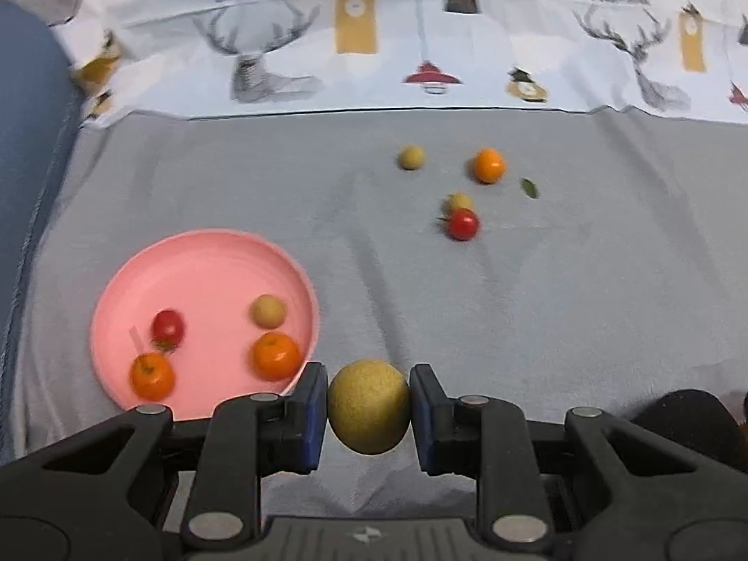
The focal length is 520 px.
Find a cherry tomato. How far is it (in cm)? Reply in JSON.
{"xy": [166, 330], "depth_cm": 41.0}
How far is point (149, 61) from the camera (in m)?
0.68
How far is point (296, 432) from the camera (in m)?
0.10
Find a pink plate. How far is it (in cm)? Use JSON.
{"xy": [209, 276], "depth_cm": 46.7}
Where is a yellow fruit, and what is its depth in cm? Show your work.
Position in the image: (367, 395)
Endpoints: (368, 359), (368, 454)
Size in the image = 454 - 359 = 95 px
Actual size ~ 2.5 cm
Distance from the camera = focal length * actual size / size in the image = 520 * 2.5 / 95 = 13.7 cm
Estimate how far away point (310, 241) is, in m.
0.52
